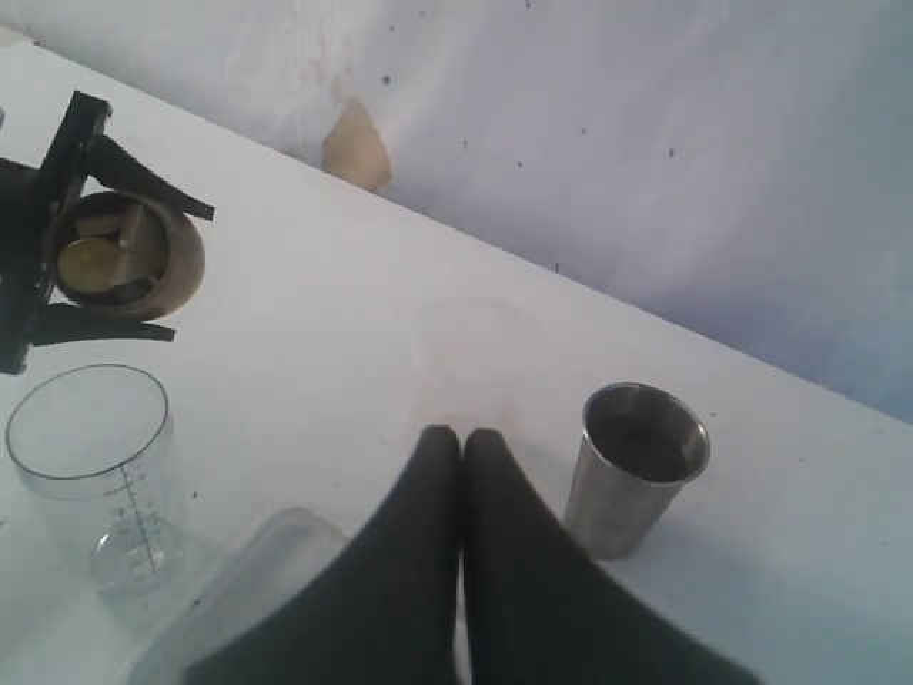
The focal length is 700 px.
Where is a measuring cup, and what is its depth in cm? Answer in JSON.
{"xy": [90, 434], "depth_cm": 44.8}
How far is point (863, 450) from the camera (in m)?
0.666
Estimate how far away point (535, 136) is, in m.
0.791
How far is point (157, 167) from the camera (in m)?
0.934
